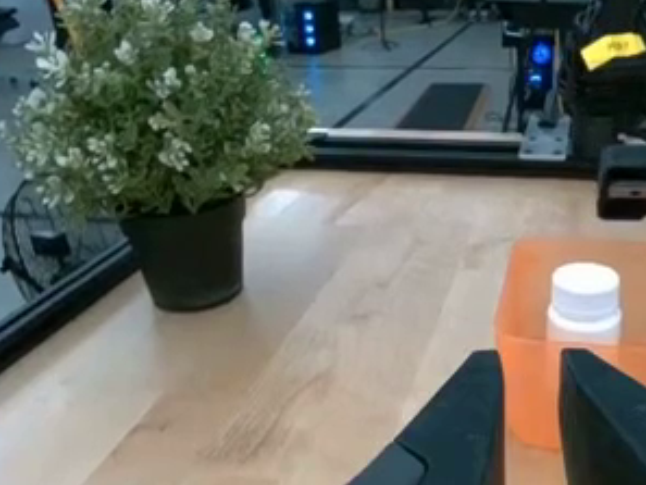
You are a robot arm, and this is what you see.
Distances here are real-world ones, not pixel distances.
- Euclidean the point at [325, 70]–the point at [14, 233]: 261.9 cm
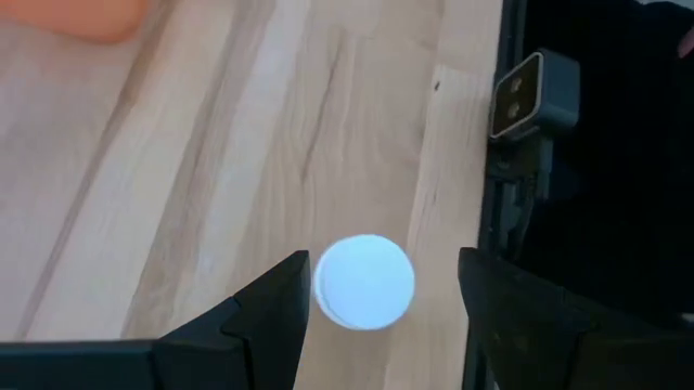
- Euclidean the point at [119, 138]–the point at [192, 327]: 18.2 cm
